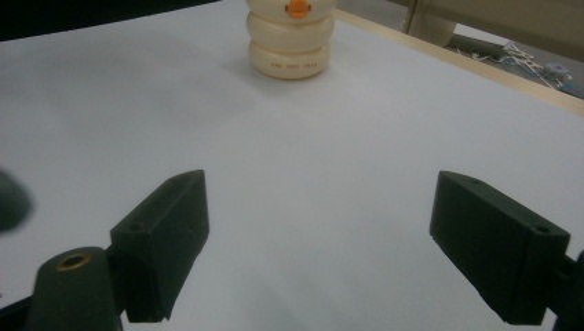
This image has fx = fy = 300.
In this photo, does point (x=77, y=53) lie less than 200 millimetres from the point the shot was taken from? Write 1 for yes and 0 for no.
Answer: 0
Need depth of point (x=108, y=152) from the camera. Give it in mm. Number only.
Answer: 262
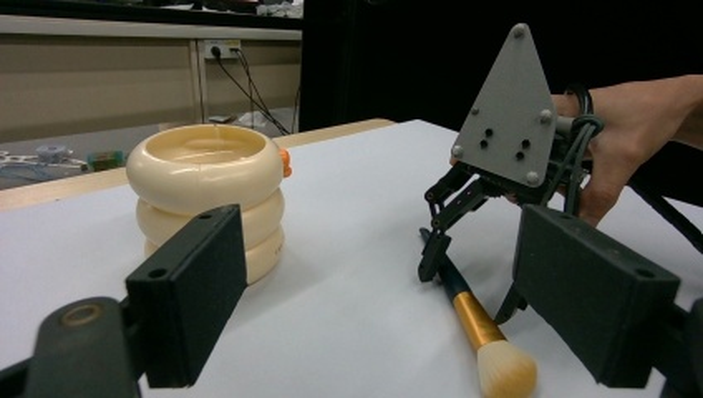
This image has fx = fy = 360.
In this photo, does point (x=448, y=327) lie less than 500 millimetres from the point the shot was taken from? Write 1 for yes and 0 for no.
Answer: 1
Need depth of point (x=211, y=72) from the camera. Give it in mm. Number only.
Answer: 1647
